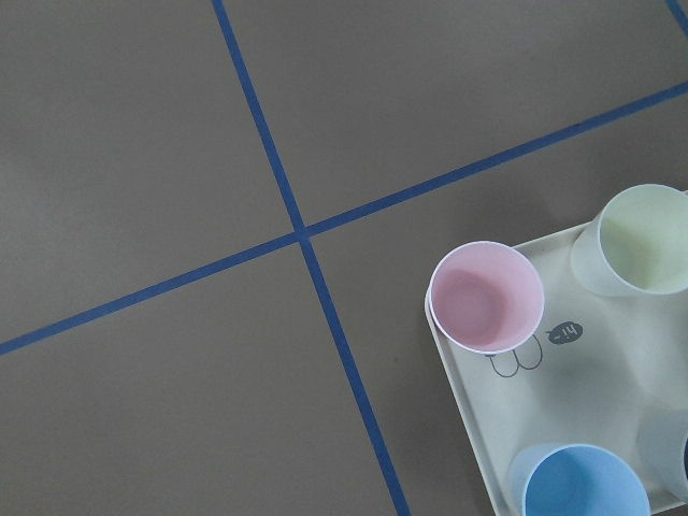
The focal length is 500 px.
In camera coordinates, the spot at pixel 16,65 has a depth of 50.6 centimeters.
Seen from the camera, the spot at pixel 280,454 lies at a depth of 40.8 centimeters.
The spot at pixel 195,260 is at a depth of 44.8 centimeters.
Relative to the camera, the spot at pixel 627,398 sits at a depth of 39.4 centimeters.
